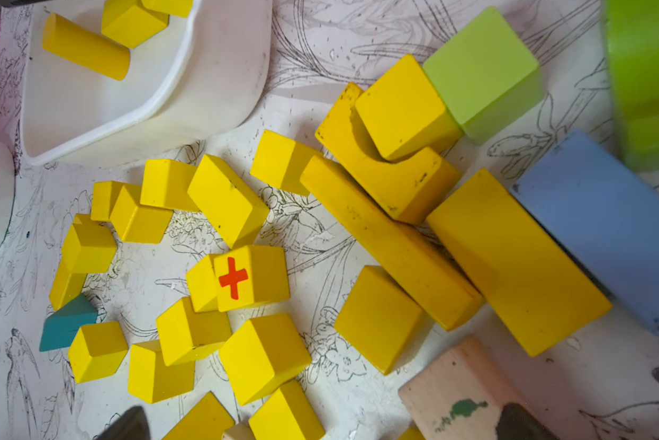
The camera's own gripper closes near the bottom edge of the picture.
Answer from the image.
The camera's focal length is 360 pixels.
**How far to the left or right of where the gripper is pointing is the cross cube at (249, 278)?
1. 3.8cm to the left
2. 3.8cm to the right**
1

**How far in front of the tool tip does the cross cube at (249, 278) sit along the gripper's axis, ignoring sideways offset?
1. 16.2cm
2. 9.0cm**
2

